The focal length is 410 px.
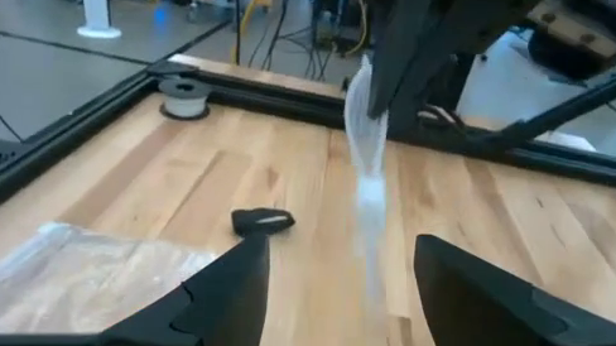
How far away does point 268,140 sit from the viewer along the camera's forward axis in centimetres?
53.2

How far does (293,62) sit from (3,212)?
2.87 metres

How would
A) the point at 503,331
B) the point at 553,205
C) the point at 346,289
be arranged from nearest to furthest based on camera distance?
the point at 503,331, the point at 346,289, the point at 553,205

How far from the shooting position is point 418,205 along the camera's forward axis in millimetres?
463

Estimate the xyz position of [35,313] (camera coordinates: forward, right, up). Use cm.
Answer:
(26.5, -17.9, -9.3)

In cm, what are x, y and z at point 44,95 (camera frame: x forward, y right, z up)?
(221.1, -142.4, 42.0)

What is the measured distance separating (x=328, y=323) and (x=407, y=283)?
88mm

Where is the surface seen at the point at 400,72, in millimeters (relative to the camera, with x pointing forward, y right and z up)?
(157, 35, 38)

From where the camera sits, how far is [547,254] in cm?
42.3

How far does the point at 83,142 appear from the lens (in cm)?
45.7

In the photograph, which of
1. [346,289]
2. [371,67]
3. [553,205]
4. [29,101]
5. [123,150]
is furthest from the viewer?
[29,101]

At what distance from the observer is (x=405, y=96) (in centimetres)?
15.9

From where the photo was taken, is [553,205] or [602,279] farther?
[553,205]

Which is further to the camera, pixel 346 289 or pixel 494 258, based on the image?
pixel 494 258

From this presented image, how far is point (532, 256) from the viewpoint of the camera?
41.4 cm

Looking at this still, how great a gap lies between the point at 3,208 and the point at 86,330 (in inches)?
6.39

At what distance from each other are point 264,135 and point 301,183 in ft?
0.38

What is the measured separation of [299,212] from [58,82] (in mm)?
2500

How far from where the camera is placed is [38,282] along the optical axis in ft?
0.94

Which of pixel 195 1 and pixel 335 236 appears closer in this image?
pixel 335 236

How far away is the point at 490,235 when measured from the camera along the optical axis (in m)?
0.43

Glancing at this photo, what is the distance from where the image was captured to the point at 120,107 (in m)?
0.53

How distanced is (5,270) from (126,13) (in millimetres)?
4180
